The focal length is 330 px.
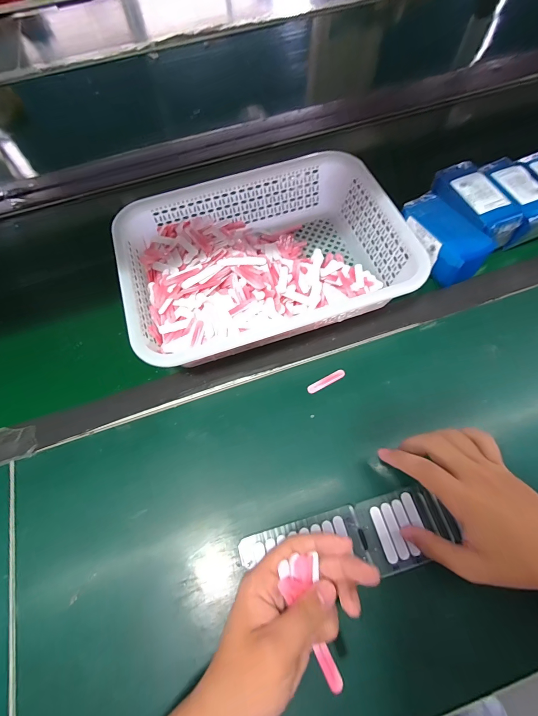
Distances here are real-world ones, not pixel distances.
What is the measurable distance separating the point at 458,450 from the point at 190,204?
0.46m

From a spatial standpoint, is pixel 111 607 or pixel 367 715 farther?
pixel 111 607

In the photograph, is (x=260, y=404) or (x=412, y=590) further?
(x=260, y=404)

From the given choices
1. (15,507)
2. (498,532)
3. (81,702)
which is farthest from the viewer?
(15,507)

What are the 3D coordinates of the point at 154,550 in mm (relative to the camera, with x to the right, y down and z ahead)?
(-120, 202, 349)

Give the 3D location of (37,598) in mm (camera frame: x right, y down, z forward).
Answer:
(-229, 238, 329)

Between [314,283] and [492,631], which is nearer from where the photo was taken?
[492,631]

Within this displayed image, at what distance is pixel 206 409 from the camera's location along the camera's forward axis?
1.329ft

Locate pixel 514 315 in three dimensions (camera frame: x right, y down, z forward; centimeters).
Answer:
(32.5, -5.7, 44.1)

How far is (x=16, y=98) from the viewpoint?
70.99 inches

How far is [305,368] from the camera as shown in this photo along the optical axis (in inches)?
16.68

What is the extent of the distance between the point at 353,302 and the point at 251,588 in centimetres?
33.2

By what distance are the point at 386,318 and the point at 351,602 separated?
1.079 feet

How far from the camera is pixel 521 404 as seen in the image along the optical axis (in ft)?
1.34

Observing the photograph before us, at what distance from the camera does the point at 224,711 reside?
0.21 meters

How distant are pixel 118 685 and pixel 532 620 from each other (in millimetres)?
377

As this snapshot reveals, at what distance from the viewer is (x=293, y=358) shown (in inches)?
16.95

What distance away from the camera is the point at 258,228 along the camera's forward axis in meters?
0.53

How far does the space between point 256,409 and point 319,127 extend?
0.61 metres

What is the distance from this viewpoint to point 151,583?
1.111 feet

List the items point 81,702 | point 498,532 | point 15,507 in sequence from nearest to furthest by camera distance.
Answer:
1. point 498,532
2. point 81,702
3. point 15,507

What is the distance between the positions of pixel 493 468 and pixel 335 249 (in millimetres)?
357

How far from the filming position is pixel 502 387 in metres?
0.42
